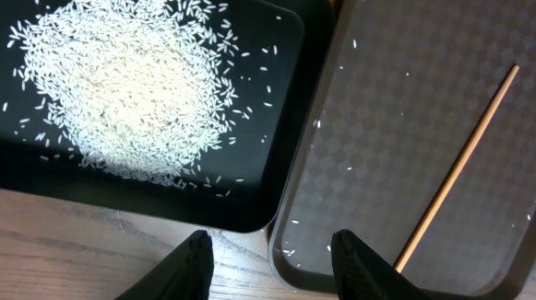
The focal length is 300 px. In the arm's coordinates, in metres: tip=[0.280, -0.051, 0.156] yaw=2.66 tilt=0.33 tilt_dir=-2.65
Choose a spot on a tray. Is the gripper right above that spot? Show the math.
Tray: pixel (443, 28)
Spot straight below the gripper: (231, 145)
Error right in the picture ≈ 0.187 m
Error up in the picture ≈ 0.101 m
Picture right, in the arm's axes = (cos(yaw), sin(yaw)) = (cos(2.66), sin(2.66)) = (-0.886, 0.463)
Picture up, in the arm's axes = (-sin(yaw), cos(yaw)) = (-0.463, -0.886)
Move = error right × picture right + error up × picture up = 0.187 × (-0.886, 0.463) + 0.101 × (-0.463, -0.886) = (-0.212, -0.003) m
New position = tip + move = (0.280, -0.051) + (-0.212, -0.003) = (0.068, -0.054) m
Length of the move = √((-0.212)² + (-0.003)²) = 0.212 m
Lined up (within 0.02 m)? 0.212 ≥ 0.02, so no
